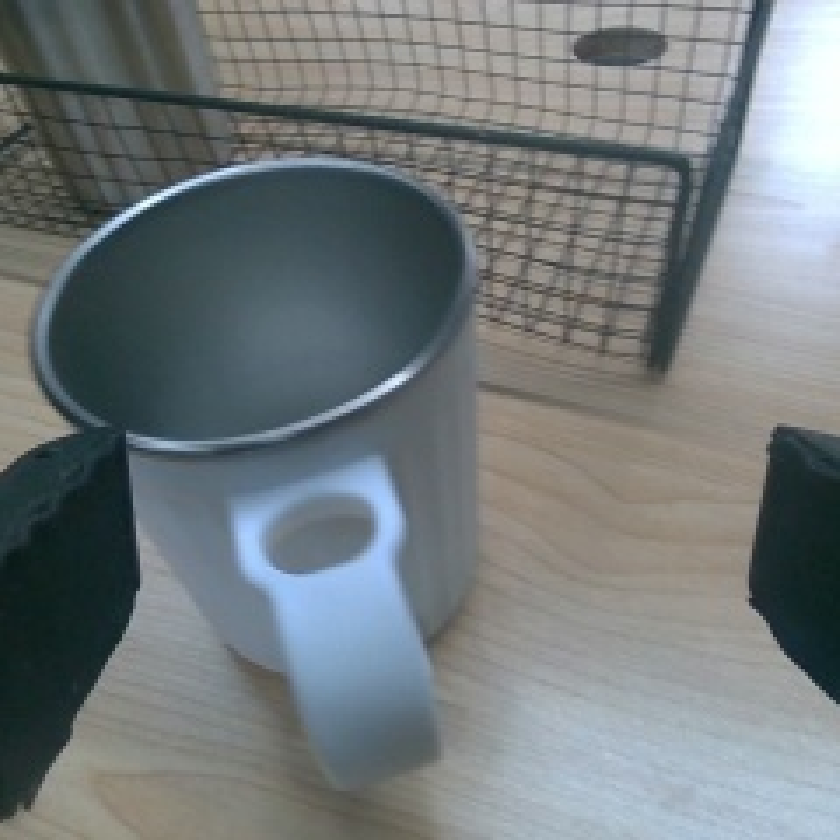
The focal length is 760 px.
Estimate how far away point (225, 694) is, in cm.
20.0
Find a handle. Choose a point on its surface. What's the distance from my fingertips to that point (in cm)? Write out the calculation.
Where the fingertips would meet: at (437, 463), depth ≈ 11.2 cm
Handle: at (344, 638), depth ≈ 11.1 cm
Forward = object depth − fingertip depth = 11.1 − 11.2 = -0.1 cm
Right of the fingertips ≈ -1.3 cm
Down from the fingertips ≈ 2.5 cm
Distance = √(forward² + right² + down²) = √((-0.1)² + (-1.3)² + 2.5²) = 2.8 cm
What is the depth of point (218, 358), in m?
0.187
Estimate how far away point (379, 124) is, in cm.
22.6
